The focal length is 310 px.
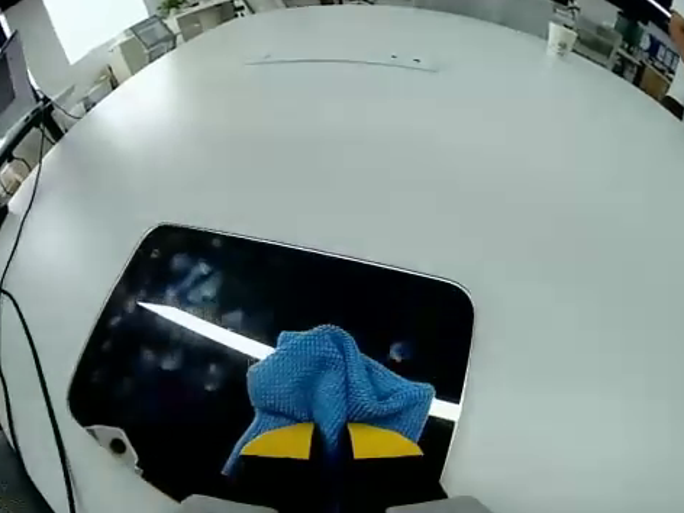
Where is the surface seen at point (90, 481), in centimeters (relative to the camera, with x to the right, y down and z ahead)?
(-15.3, 13.6, 9.8)

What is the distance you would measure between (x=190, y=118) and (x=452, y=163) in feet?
0.984

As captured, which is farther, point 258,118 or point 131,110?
point 131,110

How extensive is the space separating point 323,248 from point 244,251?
4.9 cm

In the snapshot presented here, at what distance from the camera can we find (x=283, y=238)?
187 mm

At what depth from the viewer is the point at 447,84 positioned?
1.030 ft

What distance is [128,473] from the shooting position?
0.346ft

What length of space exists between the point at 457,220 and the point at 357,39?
446 mm

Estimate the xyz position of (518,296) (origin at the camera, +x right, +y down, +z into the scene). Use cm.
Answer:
(10.3, 2.0, 15.5)

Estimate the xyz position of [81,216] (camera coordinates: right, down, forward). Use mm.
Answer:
(-273, -52, 235)

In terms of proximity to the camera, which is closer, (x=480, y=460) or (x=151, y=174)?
(x=480, y=460)

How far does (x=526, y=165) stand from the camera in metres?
0.222

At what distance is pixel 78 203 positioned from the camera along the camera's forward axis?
25.1cm

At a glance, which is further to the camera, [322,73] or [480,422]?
[322,73]

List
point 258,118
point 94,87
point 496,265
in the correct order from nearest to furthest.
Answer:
point 496,265 < point 258,118 < point 94,87

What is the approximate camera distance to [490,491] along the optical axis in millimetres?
98

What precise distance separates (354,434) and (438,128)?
25.5 cm

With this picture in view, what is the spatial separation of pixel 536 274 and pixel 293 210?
0.536 feet

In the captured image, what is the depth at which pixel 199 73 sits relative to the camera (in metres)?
0.430

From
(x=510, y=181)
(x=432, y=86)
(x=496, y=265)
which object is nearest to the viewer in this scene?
(x=496, y=265)

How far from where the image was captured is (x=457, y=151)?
23.1 centimetres

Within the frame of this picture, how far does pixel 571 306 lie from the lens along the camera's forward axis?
0.148 metres
